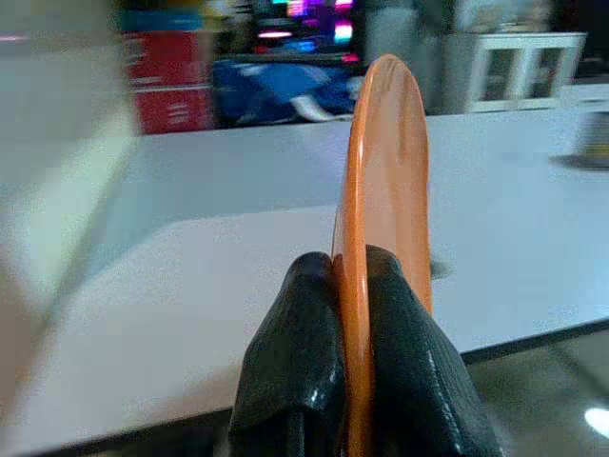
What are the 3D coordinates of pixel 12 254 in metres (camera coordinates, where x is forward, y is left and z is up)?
(0.252, 0.195, -0.018)

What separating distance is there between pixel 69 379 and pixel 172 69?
0.76m

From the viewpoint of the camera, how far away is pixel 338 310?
6.8 cm

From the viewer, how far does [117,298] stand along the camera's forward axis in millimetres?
315

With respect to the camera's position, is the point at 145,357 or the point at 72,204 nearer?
the point at 145,357

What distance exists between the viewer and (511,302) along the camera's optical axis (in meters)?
0.32

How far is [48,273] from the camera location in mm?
298

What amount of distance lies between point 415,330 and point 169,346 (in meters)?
0.25

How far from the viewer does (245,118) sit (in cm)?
98.2

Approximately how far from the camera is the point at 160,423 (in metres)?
0.22

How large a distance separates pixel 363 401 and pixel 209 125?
90.2cm

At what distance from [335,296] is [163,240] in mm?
366

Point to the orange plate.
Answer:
(386, 190)

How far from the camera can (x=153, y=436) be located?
215 millimetres

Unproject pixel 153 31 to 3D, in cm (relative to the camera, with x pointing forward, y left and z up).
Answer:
(82.6, 33.4, 42.3)

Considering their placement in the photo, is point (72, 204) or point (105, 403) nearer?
point (105, 403)

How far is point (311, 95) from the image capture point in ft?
3.26
